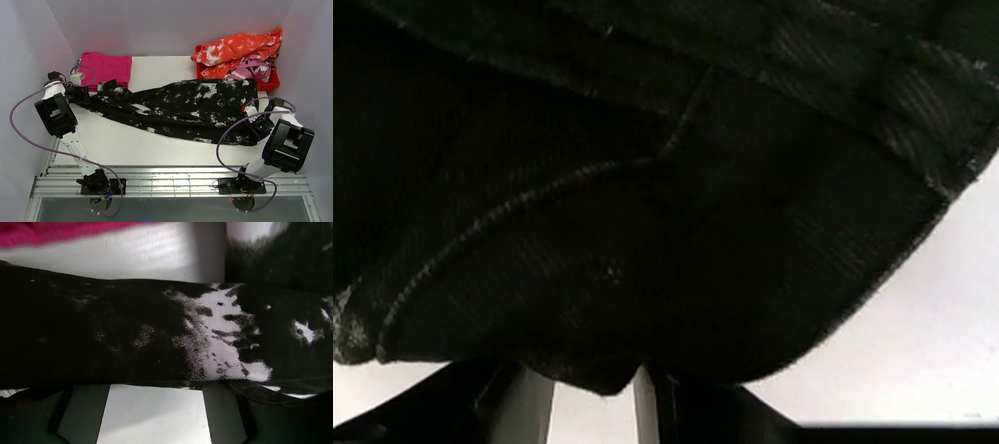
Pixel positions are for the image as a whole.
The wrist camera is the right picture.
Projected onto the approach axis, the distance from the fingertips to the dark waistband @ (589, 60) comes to 6 millimeters.
